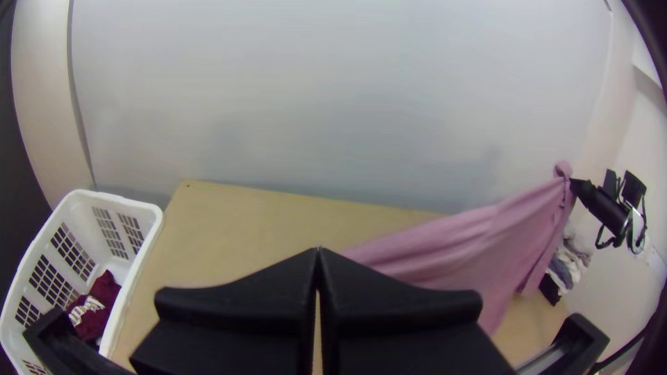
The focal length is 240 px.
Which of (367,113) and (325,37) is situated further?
(367,113)

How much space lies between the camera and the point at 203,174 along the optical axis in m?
0.555

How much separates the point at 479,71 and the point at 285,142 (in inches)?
19.70

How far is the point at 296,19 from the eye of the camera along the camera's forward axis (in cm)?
36.0

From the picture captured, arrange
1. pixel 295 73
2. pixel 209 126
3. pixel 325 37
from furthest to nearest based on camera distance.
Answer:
pixel 209 126, pixel 295 73, pixel 325 37

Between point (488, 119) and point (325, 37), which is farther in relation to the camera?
point (488, 119)

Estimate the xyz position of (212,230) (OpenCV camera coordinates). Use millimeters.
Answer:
(-212, 78, 455)

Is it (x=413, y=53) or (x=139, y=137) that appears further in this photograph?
(x=139, y=137)

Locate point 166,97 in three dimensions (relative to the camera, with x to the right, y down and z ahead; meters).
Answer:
(-0.330, -0.208, 0.422)

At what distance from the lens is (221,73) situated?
41.3 centimetres

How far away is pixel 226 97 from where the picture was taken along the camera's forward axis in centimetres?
44.6

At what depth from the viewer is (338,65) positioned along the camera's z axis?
1.397ft

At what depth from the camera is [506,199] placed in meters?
0.706

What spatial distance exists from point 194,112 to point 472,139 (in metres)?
0.697

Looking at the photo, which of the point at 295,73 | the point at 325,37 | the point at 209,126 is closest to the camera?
the point at 325,37

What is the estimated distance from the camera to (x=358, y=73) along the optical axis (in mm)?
439

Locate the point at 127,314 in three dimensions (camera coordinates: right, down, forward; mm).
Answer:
(-316, 204, 266)

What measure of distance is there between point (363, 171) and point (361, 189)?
0.178ft

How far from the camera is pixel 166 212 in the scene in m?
0.460

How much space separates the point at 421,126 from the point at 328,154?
0.774 ft

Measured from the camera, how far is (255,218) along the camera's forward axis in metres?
0.505

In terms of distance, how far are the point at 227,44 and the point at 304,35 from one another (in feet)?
0.491

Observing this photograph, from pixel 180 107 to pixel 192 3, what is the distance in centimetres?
23.4
